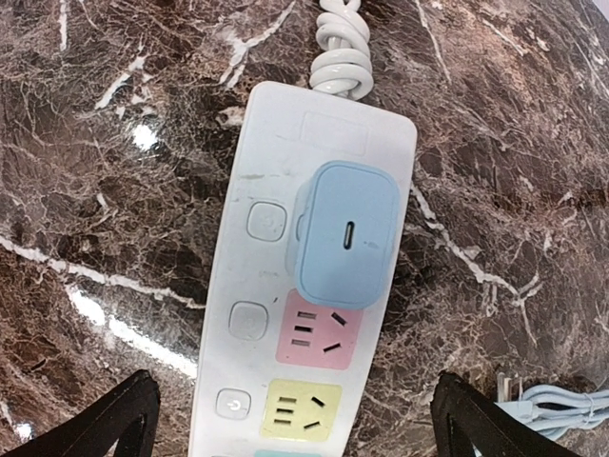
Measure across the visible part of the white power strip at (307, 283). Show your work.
Real size ≈ 7.6 cm
Endpoints: (213, 265), (386, 299)
Size in pixels = sqrt((386 - 213)^2 + (299 - 265)^2) = 176 px
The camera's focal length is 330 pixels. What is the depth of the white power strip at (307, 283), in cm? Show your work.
Distance = focal length * real size / size in pixels = 330 * 7.6 / 176 = 14.2 cm
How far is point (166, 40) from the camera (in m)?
0.153
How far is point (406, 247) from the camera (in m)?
0.172
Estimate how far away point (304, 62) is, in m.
0.163
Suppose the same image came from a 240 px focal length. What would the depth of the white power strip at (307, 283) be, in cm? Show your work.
Distance = focal length * real size / size in pixels = 240 * 7.6 / 176 = 10.4 cm
